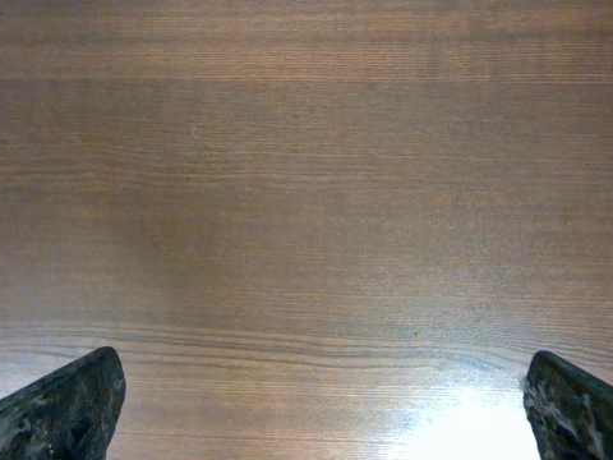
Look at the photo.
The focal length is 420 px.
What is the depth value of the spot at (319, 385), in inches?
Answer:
The depth is 15.7 inches.
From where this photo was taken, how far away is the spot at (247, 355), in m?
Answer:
Roughly 0.402 meters from the viewpoint.
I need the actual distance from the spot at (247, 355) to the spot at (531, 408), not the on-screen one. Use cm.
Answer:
About 33.8 centimeters.
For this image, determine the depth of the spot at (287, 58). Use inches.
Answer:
15.7 inches or so.
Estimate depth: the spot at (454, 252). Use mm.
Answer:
I'd estimate 394 millimeters.
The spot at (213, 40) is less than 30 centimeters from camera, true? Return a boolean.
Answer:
false
